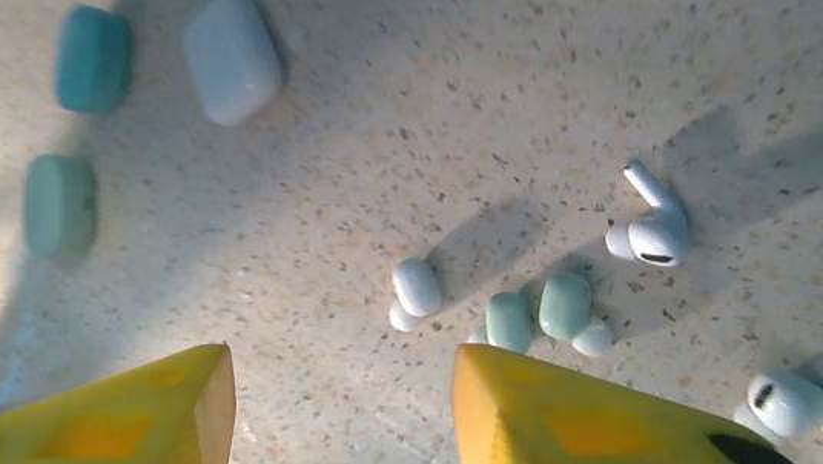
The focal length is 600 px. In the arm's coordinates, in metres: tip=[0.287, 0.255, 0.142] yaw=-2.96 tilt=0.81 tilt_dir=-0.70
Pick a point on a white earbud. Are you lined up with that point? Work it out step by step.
White earbud: at (657, 238)
Spot straight below the gripper: (549, 301)
Gap right in the image: about 0.033 m
Gap up in the image: about 0.019 m
Image right, in the arm's axes = (cos(yaw), sin(yaw)) = (cos(-2.96), sin(-2.96)) = (-0.984, -0.181)
Image up, in the arm's axes = (-sin(yaw), cos(yaw)) = (0.181, -0.984)
Move = gap right * image right + gap up * image up = 0.033 * (-0.984, -0.181) + 0.019 * (0.181, -0.984) = (-0.029, -0.025) m
Goal = tip + move = (0.287, 0.255) + (-0.029, -0.025) = (0.258, 0.230) m
Distance to move = sqrt((-0.029)^2 + (-0.025)^2) = 0.038 m
Lined up (within 0.02 m)? 0.038 >= 0.02, so no
